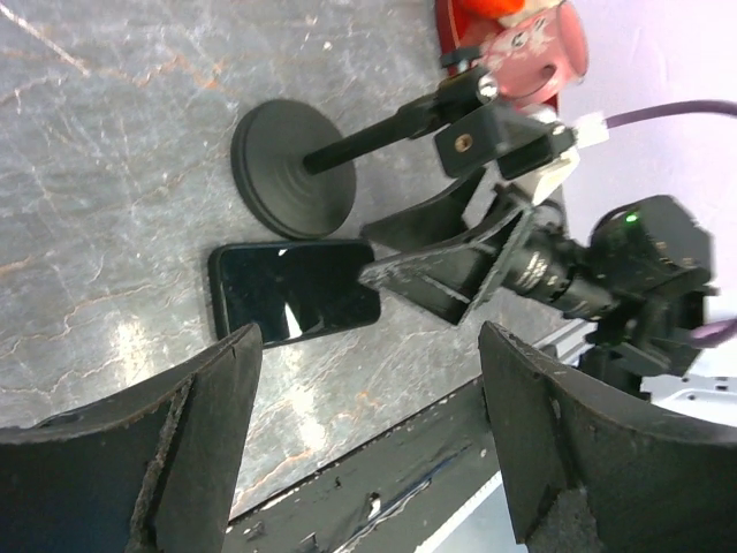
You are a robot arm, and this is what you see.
When the point at x=174, y=388 and the point at x=136, y=249 are compared by distance to the camera, the closer is the point at x=174, y=388.
Taking depth into account, the point at x=33, y=307 and the point at x=627, y=342 are 16 inches apart.
Judging by eye, the point at x=272, y=349 is 13 inches from the camera.
Of the point at x=627, y=342 and the point at x=489, y=431, the one farther from the camera is the point at x=489, y=431.
